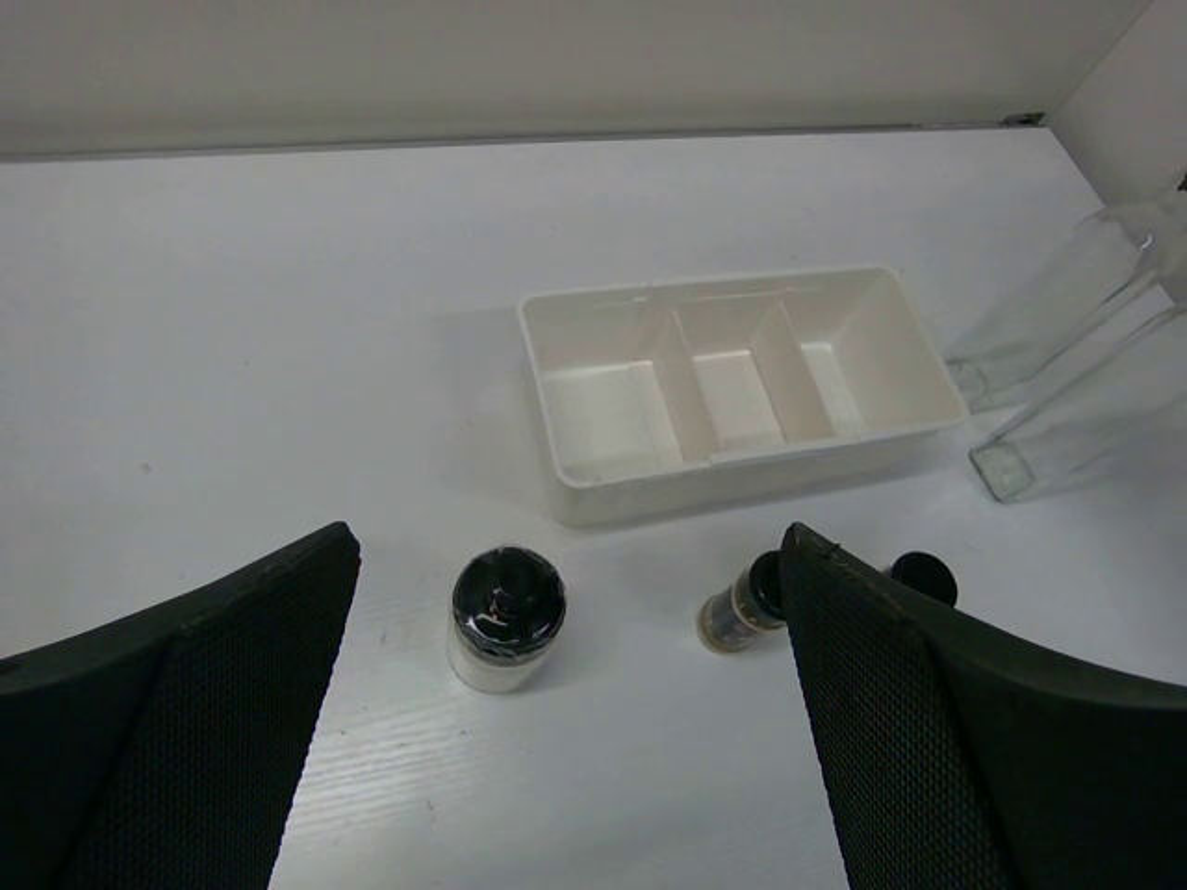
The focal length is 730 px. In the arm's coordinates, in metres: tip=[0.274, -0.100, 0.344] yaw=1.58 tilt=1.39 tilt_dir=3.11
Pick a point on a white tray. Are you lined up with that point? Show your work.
White tray: at (818, 412)
Going straight down, the gripper lands at: (477, 744)
Offset right in the picture ≈ 0.224 m
Offset up in the picture ≈ 0.224 m
Picture right, in the arm's axes = (cos(yaw), sin(yaw)) = (cos(1.58), sin(1.58)) = (-0.009, 1.000)
Picture up, in the arm's axes = (-sin(yaw), cos(yaw)) = (-1.000, -0.009)
Move = offset right × picture right + offset up × picture up = 0.224 × (-0.009, 1.000) + 0.224 × (-1.000, -0.009) = (-0.226, 0.222) m
New position = tip + move = (0.274, -0.100) + (-0.226, 0.222) = (0.048, 0.122) m
Length of the move = √((-0.226)² + 0.222²) = 0.317 m
Lined up (within 0.02 m)? 0.317 ≥ 0.02, so no
